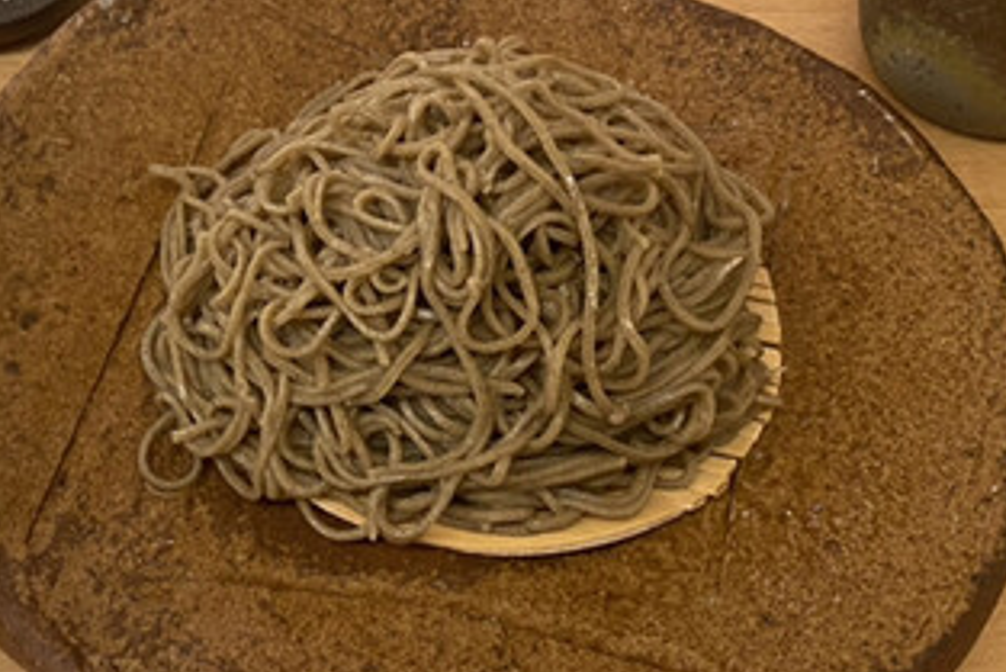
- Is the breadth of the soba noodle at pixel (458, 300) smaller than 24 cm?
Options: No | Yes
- Yes
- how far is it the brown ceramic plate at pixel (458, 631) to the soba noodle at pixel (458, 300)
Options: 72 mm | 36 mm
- 72 mm
